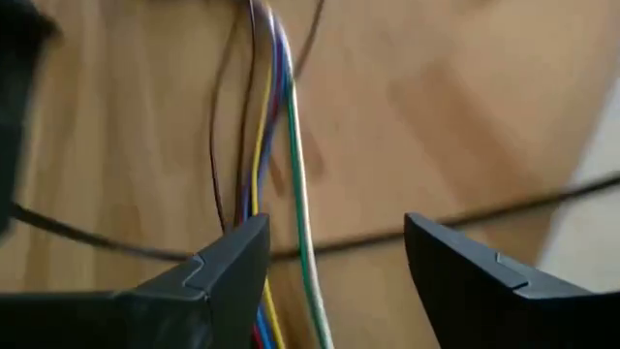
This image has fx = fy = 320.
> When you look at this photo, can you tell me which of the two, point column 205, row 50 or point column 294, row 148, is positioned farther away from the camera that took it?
point column 205, row 50
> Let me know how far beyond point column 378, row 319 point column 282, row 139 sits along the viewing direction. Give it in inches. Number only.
1.9
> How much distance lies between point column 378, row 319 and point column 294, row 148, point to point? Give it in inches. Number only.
3.5
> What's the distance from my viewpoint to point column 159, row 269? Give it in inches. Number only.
6.1
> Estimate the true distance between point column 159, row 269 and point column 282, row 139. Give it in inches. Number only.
3.6
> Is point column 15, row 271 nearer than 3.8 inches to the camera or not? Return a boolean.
false
